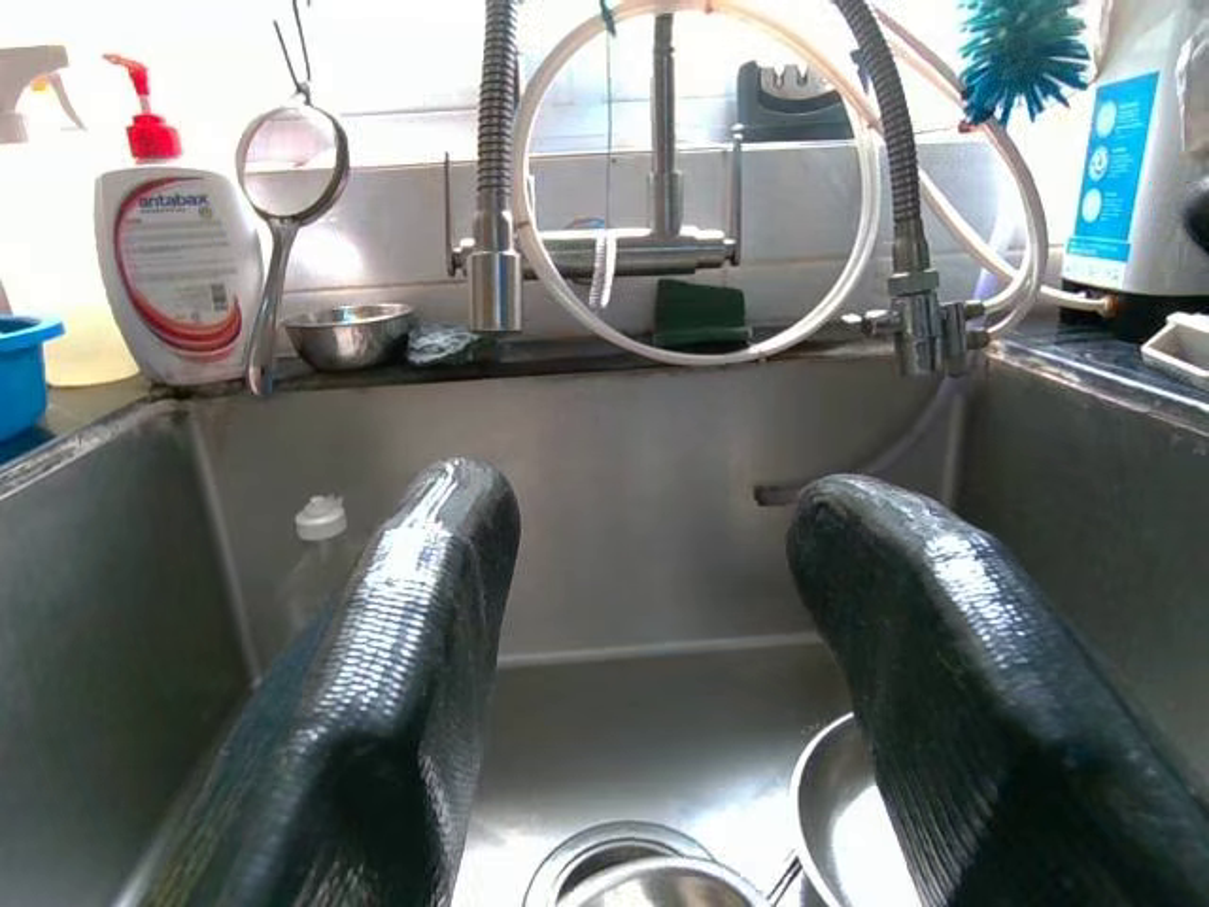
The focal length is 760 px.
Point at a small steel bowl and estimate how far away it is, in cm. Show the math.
Pixel: (350, 333)
Edges: (293, 344), (409, 332)
Apparent size = sqrt((409 - 293)^2 + (344 - 332)^2) = 117 px
Real size: about 7.2 cm
Depth = focal length * real size / apparent size = 760 * 7.2 / 117 = 46.8 cm
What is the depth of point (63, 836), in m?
0.341
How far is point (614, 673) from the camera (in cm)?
54.0
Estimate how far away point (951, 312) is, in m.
0.384
